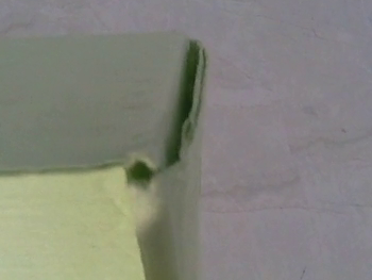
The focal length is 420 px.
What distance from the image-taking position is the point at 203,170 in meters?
0.293

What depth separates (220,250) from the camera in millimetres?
290

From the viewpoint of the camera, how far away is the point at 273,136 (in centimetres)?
31.2

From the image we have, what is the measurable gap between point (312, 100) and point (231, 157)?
8.1 centimetres

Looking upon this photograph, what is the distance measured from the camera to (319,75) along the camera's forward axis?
0.330m

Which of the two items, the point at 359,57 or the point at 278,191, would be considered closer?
the point at 278,191

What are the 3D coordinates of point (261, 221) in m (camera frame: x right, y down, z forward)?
(0.055, 0.060, 0.302)

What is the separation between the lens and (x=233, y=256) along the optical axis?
0.292 metres

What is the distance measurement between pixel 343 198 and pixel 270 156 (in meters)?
0.071

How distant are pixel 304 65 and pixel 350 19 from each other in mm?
59

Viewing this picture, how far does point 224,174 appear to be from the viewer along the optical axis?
0.977 ft

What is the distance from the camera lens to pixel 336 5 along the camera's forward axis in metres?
0.342

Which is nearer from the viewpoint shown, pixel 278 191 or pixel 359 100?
pixel 278 191

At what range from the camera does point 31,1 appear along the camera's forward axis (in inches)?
10.66

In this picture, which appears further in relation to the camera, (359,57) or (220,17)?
(359,57)

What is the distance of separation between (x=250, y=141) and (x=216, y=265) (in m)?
0.092

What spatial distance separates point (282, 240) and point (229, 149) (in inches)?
3.10

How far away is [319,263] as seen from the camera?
0.313 m

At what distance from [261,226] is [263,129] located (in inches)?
2.79

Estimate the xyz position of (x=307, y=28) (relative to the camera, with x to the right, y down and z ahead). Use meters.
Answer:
(0.094, -0.086, 0.332)

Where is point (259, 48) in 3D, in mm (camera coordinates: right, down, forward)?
(55, -67, 317)
